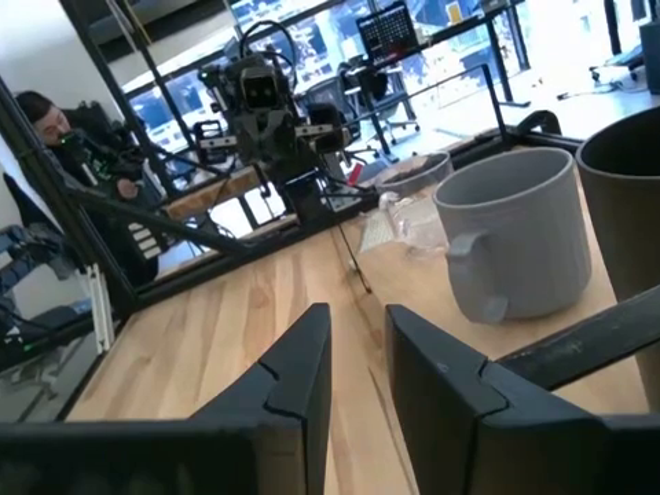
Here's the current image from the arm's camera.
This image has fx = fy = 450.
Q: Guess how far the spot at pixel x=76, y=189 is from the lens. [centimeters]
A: About 71 cm.
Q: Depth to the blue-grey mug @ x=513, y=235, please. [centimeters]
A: About 27 cm.
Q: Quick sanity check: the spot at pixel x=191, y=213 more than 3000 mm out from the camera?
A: No.
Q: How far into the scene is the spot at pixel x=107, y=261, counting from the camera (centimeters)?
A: About 74 cm.
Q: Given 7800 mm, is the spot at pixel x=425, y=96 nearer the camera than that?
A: Yes.
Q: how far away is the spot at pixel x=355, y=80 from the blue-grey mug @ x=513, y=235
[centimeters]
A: About 446 cm.
